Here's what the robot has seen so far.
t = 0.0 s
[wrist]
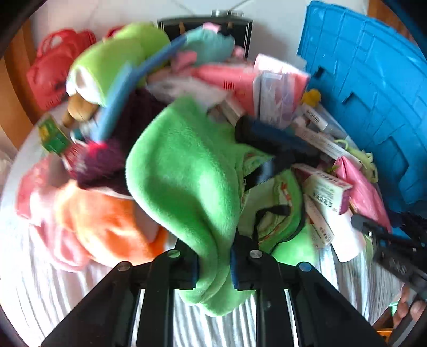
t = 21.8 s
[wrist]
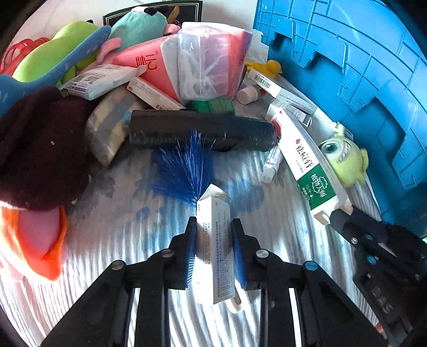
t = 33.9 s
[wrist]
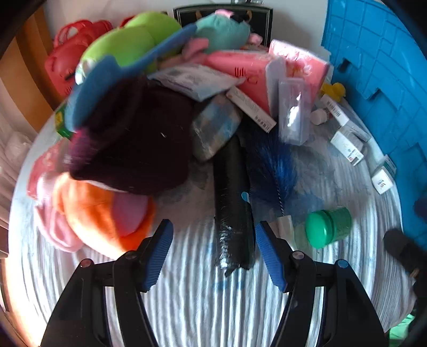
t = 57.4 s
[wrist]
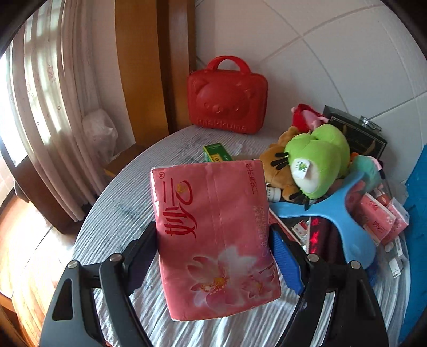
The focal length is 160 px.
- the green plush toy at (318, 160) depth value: 234 mm
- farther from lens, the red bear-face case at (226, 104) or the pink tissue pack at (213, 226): The red bear-face case
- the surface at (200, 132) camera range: 619 mm
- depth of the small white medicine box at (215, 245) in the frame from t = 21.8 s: 94 mm
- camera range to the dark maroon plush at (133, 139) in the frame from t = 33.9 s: 110 mm
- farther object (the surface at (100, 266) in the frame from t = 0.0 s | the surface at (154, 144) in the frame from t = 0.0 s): The surface at (100, 266) in the frame from t = 0.0 s
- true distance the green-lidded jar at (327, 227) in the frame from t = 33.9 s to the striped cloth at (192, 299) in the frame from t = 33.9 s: 150 mm
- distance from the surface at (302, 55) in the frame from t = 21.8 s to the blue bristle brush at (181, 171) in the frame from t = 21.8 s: 268 mm
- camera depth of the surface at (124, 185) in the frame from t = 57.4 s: 418 mm
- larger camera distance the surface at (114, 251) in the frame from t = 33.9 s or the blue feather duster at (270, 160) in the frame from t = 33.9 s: The blue feather duster at (270, 160) in the frame from t = 33.9 s
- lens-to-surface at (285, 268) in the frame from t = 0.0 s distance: 68 mm
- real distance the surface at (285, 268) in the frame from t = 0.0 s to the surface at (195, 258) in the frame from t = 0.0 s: 46 mm
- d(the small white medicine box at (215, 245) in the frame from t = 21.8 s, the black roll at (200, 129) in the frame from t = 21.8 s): 92 mm
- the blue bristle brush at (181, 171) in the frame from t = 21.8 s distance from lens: 139 mm
